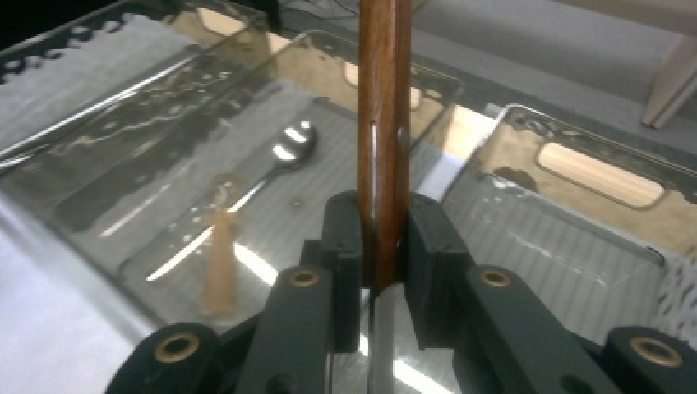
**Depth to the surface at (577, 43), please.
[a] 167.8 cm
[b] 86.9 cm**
a

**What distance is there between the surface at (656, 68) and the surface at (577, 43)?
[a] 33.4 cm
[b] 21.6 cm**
a

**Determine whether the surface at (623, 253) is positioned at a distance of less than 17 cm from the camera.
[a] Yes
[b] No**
b

